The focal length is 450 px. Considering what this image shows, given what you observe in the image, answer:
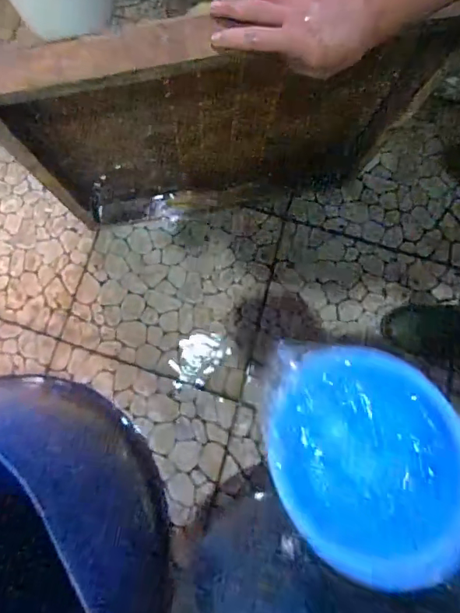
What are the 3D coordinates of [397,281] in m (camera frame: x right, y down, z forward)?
(0.348, -0.069, 1.019)

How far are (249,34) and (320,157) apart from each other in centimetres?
62.2

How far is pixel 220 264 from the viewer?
0.993 metres

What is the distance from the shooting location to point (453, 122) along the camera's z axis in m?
1.031

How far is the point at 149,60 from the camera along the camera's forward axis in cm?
41.8

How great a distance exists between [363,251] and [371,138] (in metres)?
0.255

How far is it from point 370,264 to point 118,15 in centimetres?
85.5

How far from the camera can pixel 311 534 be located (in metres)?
0.372

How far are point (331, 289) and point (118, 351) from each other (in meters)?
0.460

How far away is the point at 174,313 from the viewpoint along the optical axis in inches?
38.88

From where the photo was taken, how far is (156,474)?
3.208ft

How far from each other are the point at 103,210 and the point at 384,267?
610mm

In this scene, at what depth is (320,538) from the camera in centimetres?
37.0

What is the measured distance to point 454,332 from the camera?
1.027 m

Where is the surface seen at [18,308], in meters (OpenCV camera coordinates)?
(-0.449, -0.002, 0.960)

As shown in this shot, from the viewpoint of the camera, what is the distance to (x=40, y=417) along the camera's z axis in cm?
91.1

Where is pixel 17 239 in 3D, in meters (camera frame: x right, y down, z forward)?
(-0.468, -0.147, 0.959)

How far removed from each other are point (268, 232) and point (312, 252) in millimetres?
102
